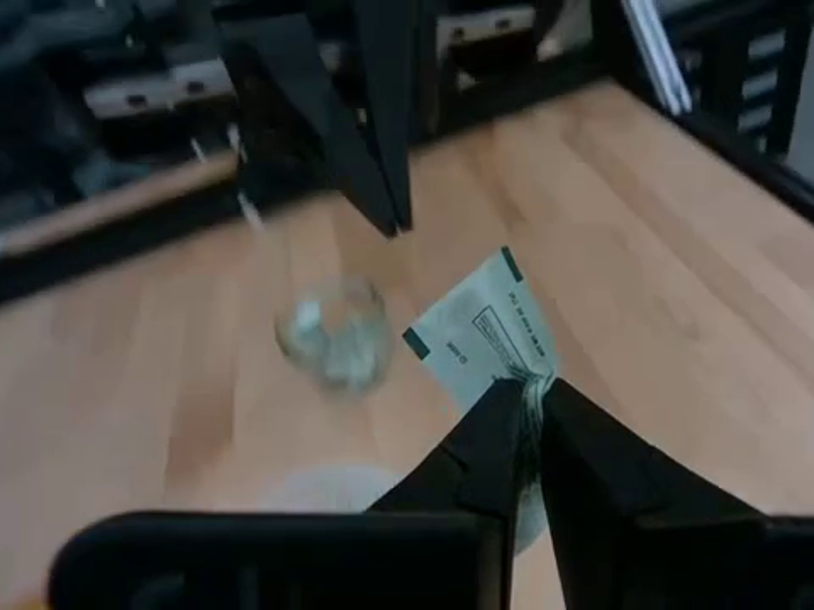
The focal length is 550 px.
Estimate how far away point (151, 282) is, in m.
0.528
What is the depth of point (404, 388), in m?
0.362
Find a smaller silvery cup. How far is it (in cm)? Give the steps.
Position in the image: (334, 331)
Opposite edges: (315, 291), (365, 391)
Span in pixels = sqrt((365 - 315)^2 + (391 - 291)^2) = 112 px
Physical span ≈ 7.7 cm
Distance from the camera = focal length * physical span / span in pixels = 550 * 7.7 / 112 = 37.8 cm
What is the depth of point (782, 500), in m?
0.261
